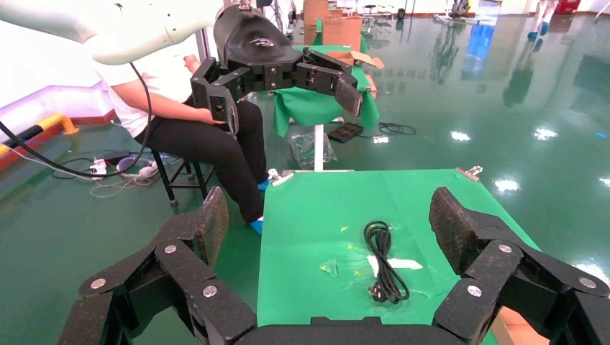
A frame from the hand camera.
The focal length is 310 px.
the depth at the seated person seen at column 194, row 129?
100.8 centimeters
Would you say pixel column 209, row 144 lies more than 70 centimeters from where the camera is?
yes
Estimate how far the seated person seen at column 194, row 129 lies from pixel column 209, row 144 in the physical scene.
6.7 centimeters
